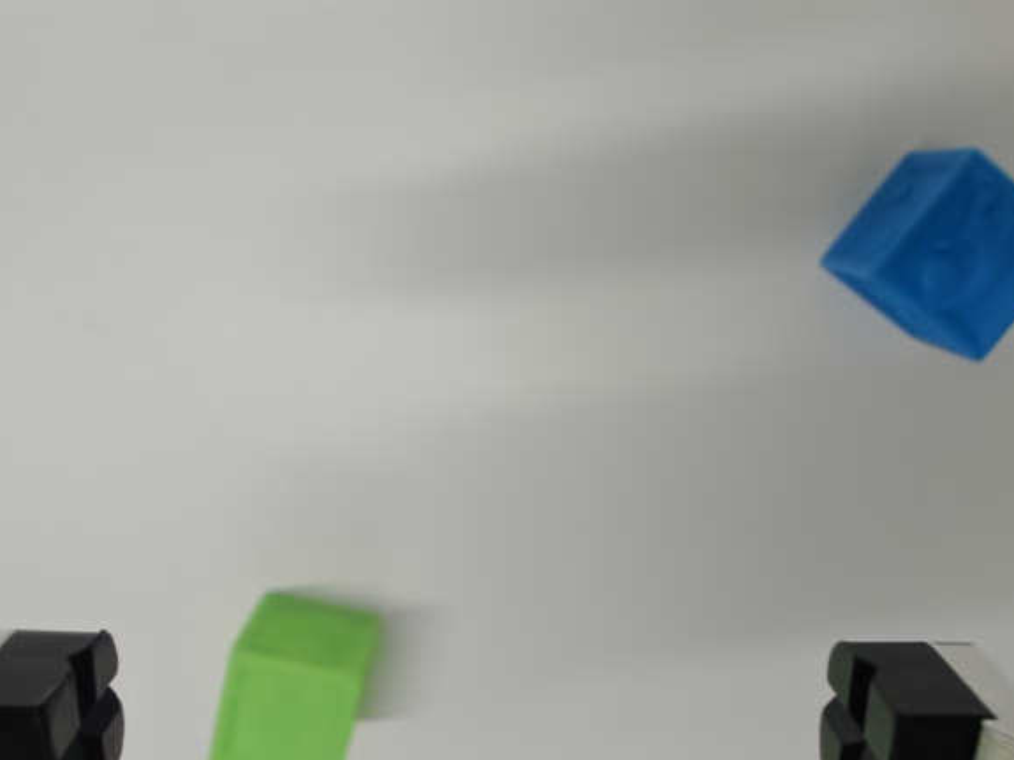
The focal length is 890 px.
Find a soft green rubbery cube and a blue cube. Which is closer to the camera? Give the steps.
Soft green rubbery cube: at (303, 651), depth ≈ 34.4 cm
Blue cube: at (940, 250), depth ≈ 28.9 cm
Comparison: 28.9 < 34.4
Answer: blue cube
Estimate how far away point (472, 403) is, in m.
0.365
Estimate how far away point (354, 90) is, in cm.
32.7
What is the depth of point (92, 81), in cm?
32.8
